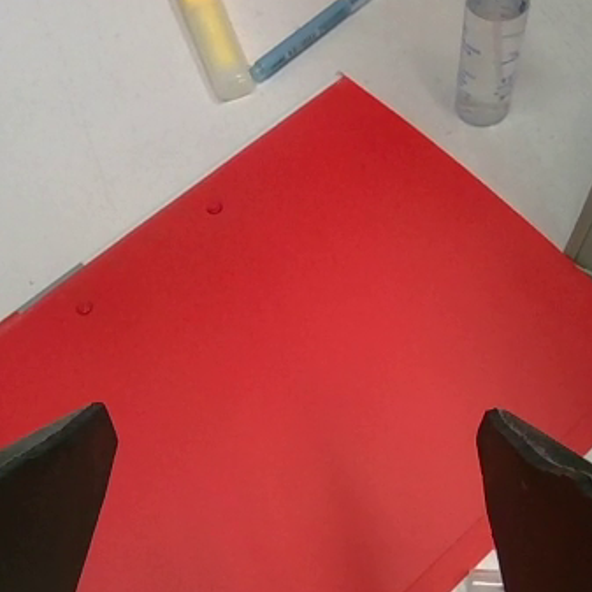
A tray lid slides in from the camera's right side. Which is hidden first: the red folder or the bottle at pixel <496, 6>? the bottle
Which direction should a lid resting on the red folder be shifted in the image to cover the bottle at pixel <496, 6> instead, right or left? right
